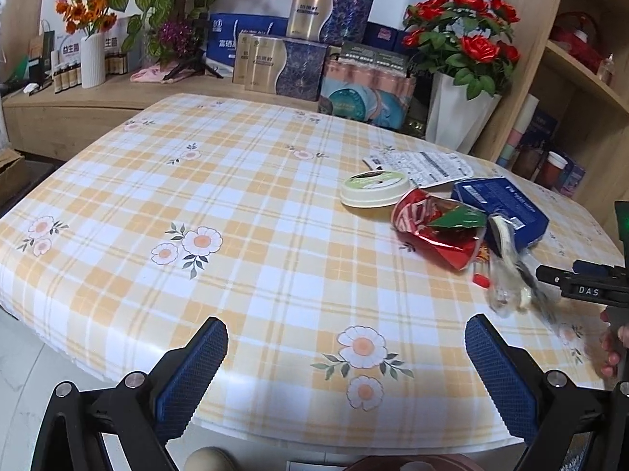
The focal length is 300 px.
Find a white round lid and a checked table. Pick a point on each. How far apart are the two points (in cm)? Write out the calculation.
White round lid: at (375, 188), depth ≈ 32.0 cm
Checked table: at (250, 211), depth ≈ 30.5 cm
Difference in the image plane ≈ 13.6 cm
Depth difference = 32.0 - 30.5 = 1.5 cm
Distance = √(difference in the image plane² + depth difference²) = √(13.6² + 1.5²) = 13.7 cm
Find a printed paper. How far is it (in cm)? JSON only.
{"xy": [425, 165], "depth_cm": 45.9}
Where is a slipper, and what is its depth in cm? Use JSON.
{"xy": [211, 466], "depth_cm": 37.6}
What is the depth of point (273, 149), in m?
0.42
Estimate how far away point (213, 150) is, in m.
0.39
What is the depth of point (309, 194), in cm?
35.5
